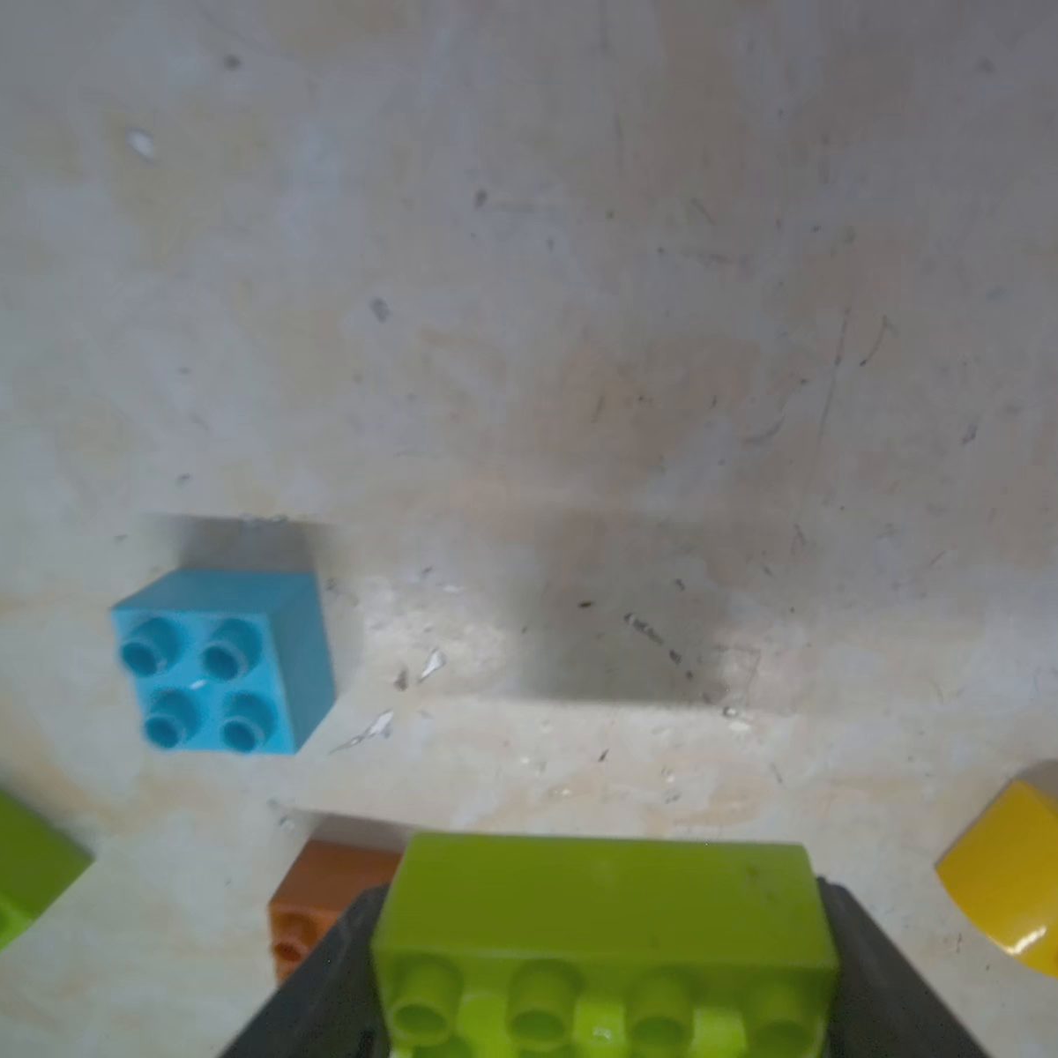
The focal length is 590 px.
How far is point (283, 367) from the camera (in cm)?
11.8
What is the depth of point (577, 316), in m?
0.11
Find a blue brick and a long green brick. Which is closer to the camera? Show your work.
Blue brick: at (222, 637), depth ≈ 11.6 cm
Long green brick: at (545, 945), depth ≈ 7.7 cm
Comparison: 7.7 < 11.6
Answer: long green brick
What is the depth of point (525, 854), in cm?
8.8
